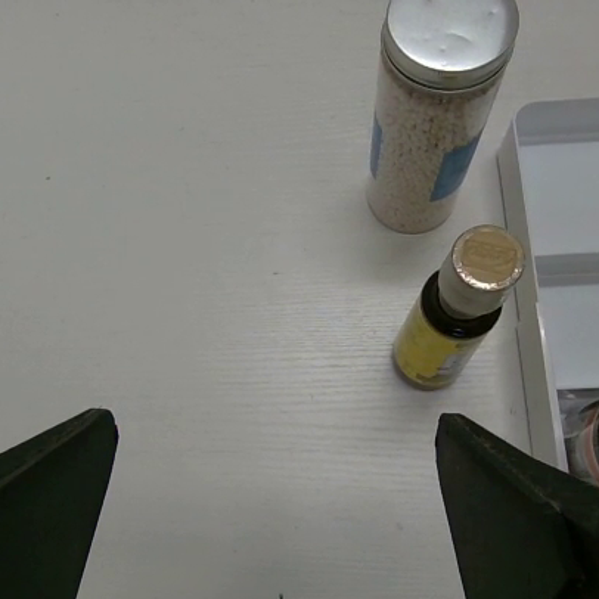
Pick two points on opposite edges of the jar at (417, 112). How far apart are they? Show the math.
Actual size ≈ 5.5 cm
Edges: (374, 108), (486, 119)
Apparent size = sqrt((486 - 374)^2 + (119 - 108)^2) = 113 px
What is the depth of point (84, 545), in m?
0.132
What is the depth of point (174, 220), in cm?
39.9
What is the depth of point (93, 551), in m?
0.350
